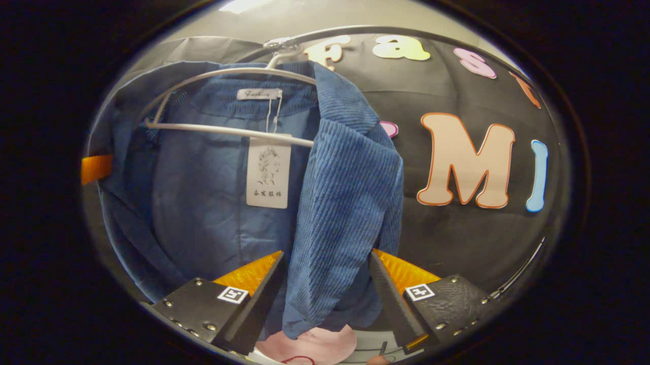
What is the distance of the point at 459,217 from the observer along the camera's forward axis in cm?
35.4

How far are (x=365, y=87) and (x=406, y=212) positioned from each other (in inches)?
18.75

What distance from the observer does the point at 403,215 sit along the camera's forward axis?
0.440m

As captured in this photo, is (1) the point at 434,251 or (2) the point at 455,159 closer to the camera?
(2) the point at 455,159

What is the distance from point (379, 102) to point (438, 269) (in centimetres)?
65.9

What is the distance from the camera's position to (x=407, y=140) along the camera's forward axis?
405 millimetres

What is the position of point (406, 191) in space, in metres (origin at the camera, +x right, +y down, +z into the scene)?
(0.230, 0.015, 0.428)

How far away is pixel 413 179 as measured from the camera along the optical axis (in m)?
0.413

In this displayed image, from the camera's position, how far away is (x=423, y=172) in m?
0.394

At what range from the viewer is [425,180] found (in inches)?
15.51

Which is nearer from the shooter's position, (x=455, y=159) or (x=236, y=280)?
(x=236, y=280)

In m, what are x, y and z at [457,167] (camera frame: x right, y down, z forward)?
(0.350, -0.060, 0.330)

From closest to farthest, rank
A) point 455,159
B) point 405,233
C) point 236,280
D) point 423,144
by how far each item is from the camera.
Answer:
point 236,280
point 455,159
point 423,144
point 405,233

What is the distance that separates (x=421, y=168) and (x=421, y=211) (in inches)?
5.53

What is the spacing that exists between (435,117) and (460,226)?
0.365m

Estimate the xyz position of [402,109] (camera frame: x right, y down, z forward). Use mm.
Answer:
(224, -259, 394)

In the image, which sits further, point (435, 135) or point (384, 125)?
point (384, 125)

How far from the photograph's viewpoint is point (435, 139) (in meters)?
0.348

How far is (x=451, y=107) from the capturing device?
317 millimetres

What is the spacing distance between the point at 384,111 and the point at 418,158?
0.625 feet

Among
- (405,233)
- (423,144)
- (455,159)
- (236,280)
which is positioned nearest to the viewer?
(236,280)

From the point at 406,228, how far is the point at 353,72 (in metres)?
0.643

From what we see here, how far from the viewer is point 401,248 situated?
0.452 meters
